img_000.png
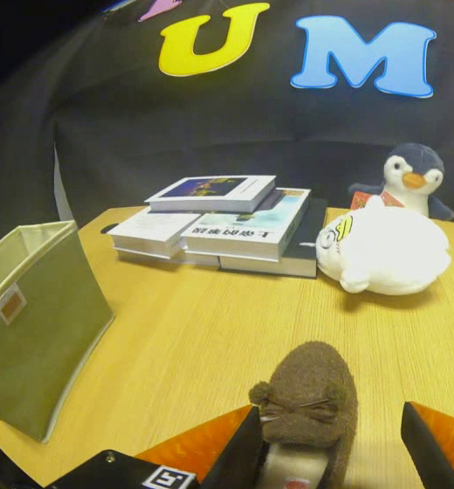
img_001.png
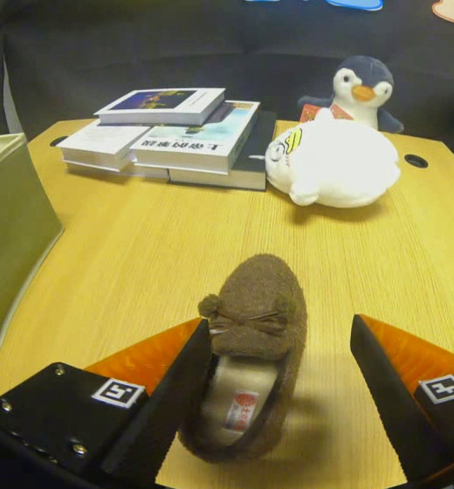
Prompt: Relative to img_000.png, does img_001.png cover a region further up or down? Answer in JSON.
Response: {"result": "down"}

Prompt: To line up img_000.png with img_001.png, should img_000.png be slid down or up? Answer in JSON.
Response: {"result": "up"}

